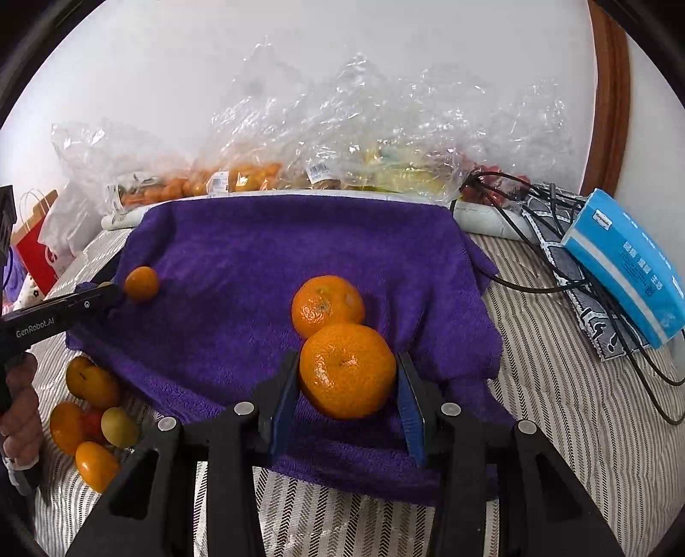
[request] Which one is more distant from the lens: the spot at (536, 457) or the spot at (188, 230)?
[reply] spot at (188, 230)
[request] Can you estimate how far the spot at (352, 513) is from the spot at (180, 235), in cm? Number only.
[reply] 31.3
[request] Depth to the spot at (352, 513), please. Answer in cm. Number only.
[reply] 9.0
[request] Can you tell how far the spot at (244, 339) is from the camera, in cm? Number only.
[reply] 16.2
[request] How far does the camera sit from the spot at (332, 96), in cm? Number only.
[reply] 28.2
[request] Which one's nearer, the spot at (180, 235) or the spot at (270, 272)?
[reply] spot at (270, 272)
